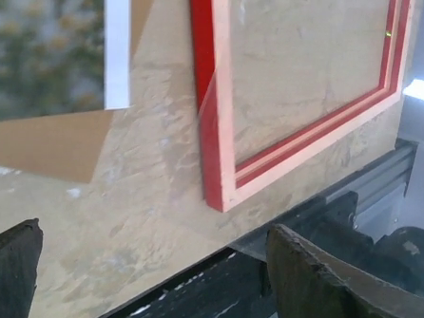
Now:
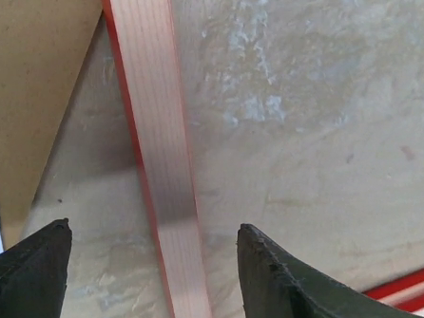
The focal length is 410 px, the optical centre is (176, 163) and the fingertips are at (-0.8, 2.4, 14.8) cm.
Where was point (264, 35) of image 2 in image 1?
out of view
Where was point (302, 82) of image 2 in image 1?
out of view
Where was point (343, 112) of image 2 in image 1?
[272, 0]
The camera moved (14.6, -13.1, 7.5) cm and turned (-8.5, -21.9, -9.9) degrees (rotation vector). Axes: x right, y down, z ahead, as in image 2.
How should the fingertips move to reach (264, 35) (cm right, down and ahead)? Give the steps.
Match in image 1: out of view, so can't triangulate
Depth by eye ≈ 15.1 cm
Right of the camera = (x - centre x) * depth / focal length = (264 - 176) * 15.1 / 410 = 3.2 cm
Down from the camera = (y - centre y) * depth / focal length = (35 - 163) * 15.1 / 410 = -4.7 cm
From the fingertips = (right, down, depth) - fingertips = (3.2, -4.7, 15.1) - (-0.8, 2.4, 14.8) = (4.0, -7.1, 0.3) cm
Would closing now pinch that exact spot? no
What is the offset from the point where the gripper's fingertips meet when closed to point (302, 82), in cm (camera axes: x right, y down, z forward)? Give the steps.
Match in image 1: out of view, so can't triangulate
Depth by eye ≈ 16.6 cm
Right of the camera = (x - centre x) * depth / focal length = (302 - 176) * 16.6 / 410 = 5.1 cm
Down from the camera = (y - centre y) * depth / focal length = (82 - 163) * 16.6 / 410 = -3.3 cm
From the fingertips = (right, down, depth) - fingertips = (5.1, -3.3, 16.6) - (-0.8, 2.4, 14.8) = (5.9, -5.7, 1.8) cm
Would closing now pinch that exact spot? no
